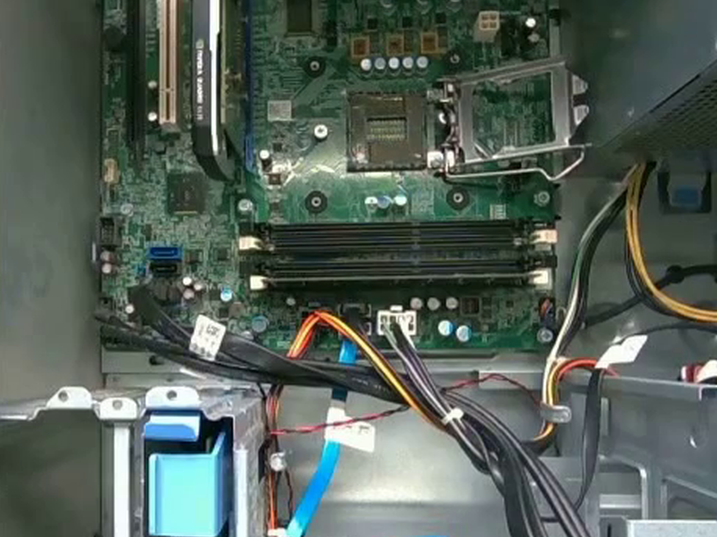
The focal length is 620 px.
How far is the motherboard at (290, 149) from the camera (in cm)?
32.9
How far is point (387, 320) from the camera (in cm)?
30.7
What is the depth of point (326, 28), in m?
0.334
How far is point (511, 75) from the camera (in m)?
0.313
